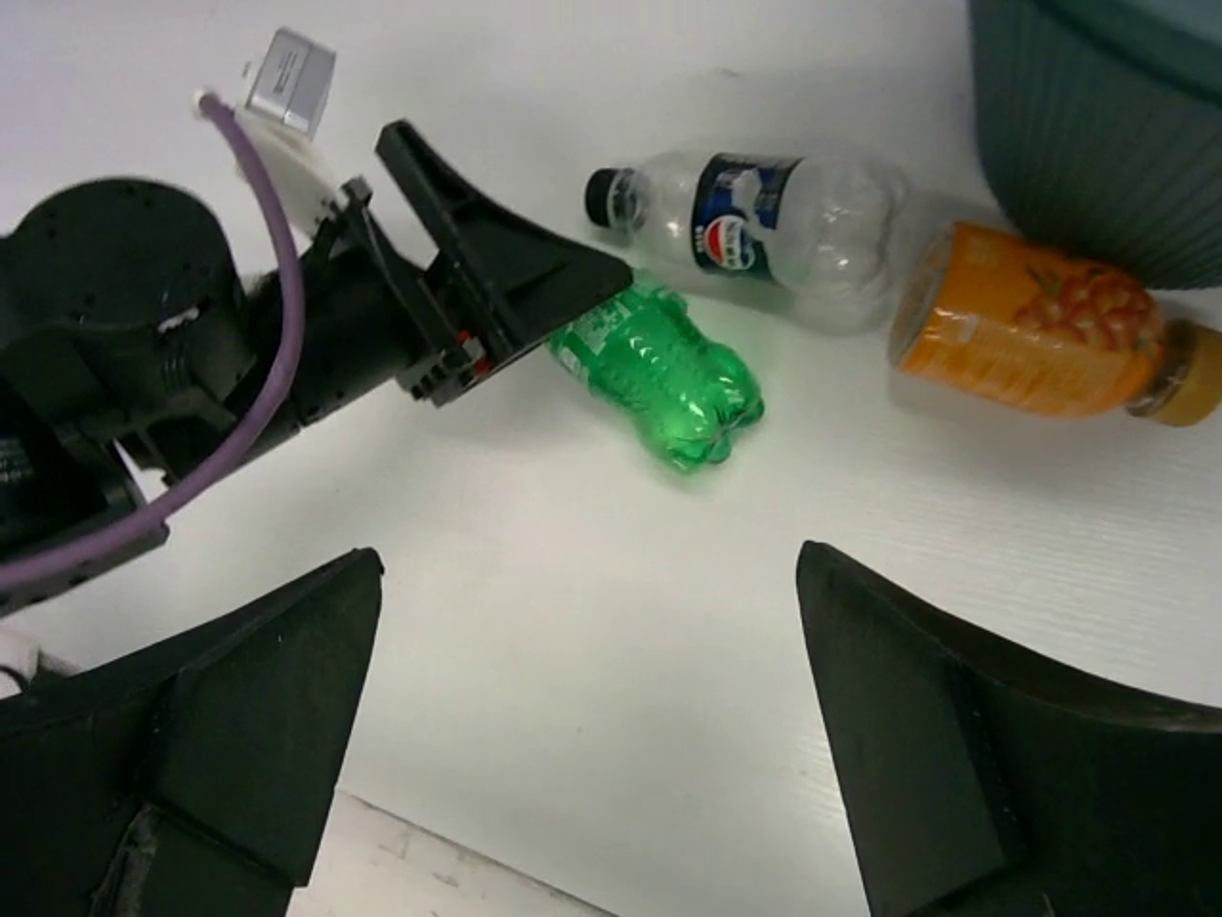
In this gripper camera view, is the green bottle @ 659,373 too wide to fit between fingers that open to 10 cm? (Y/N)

N

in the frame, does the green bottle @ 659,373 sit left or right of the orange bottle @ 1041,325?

left

